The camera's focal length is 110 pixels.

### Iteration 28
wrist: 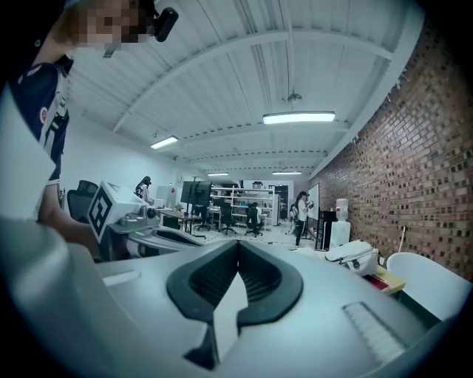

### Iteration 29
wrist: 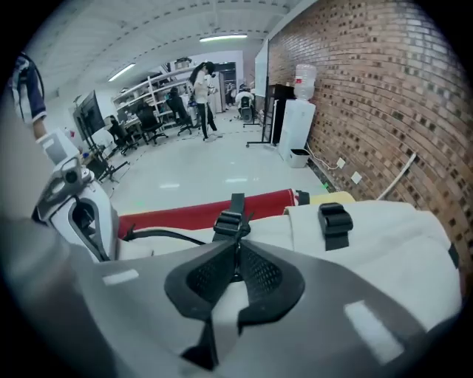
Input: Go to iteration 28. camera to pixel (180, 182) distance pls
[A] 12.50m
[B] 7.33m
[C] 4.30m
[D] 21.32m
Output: C
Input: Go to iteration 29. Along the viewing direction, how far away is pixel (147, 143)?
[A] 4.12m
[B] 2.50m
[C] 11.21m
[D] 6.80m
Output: B
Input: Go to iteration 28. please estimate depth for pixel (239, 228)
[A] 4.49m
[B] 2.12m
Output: A
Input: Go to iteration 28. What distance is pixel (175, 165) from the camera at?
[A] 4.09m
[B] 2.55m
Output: A
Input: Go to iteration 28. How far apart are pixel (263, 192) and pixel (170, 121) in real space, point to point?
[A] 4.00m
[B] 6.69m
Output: A
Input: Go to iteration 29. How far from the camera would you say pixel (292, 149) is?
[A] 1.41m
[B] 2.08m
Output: A
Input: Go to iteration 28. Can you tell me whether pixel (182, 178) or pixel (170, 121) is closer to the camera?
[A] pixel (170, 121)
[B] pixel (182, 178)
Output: A
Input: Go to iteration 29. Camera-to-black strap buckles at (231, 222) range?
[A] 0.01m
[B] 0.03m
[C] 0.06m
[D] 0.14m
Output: D
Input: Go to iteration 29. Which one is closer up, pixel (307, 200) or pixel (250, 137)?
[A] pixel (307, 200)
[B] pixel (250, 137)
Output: A
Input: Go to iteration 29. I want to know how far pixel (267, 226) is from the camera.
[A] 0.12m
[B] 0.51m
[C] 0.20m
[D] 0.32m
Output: A
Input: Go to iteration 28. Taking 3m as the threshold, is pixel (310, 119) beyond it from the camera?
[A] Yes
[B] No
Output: B
